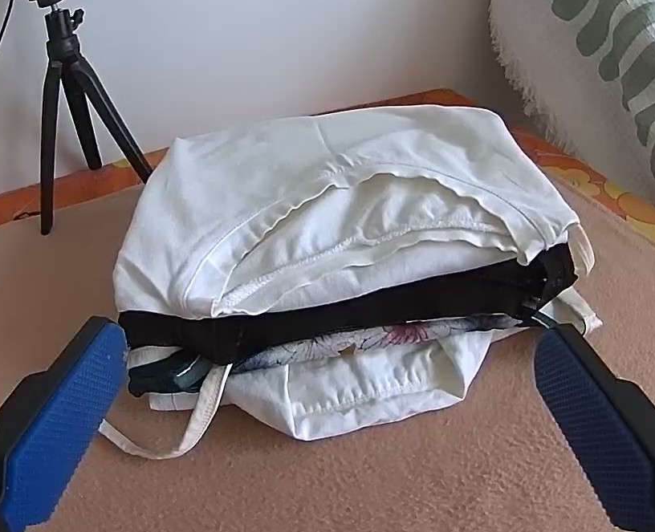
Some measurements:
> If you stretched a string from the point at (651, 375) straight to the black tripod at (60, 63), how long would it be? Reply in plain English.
Measured point to point, the point at (651, 375) and the black tripod at (60, 63) are 52.4 cm apart.
